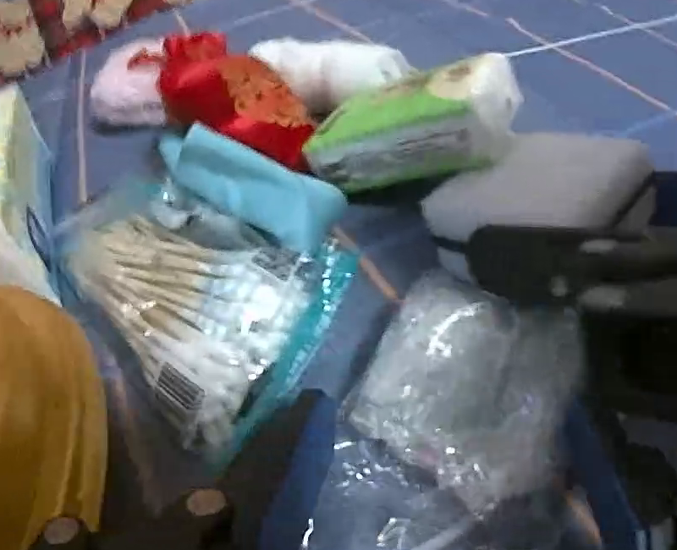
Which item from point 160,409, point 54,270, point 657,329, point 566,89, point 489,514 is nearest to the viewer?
point 657,329

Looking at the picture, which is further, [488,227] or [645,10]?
[645,10]

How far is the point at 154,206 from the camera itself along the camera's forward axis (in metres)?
0.171

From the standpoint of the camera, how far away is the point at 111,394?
0.149 meters

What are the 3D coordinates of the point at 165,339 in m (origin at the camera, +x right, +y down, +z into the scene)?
(-0.049, 0.018, 0.138)

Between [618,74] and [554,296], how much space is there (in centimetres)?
20.2

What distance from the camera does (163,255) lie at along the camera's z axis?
0.156 meters

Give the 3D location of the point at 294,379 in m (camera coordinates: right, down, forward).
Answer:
(-0.012, 0.028, 0.140)

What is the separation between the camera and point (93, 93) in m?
0.249

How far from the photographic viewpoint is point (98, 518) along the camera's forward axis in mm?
94

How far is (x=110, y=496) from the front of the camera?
12.6 centimetres

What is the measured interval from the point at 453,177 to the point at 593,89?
0.134 m

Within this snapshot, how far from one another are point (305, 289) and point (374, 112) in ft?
0.222

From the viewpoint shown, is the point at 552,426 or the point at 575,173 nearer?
the point at 552,426

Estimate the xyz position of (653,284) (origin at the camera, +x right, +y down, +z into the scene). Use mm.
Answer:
(49, 2, 70)

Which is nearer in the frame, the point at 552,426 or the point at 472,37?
the point at 552,426

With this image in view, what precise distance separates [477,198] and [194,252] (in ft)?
0.281

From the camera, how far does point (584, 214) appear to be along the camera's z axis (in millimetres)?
123

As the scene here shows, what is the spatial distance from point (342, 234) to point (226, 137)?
54mm

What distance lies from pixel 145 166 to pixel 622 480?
9.15 inches

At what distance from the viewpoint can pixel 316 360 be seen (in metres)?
0.151

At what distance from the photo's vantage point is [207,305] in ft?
0.457

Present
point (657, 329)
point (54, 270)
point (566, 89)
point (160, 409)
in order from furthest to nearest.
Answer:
1. point (566, 89)
2. point (54, 270)
3. point (160, 409)
4. point (657, 329)
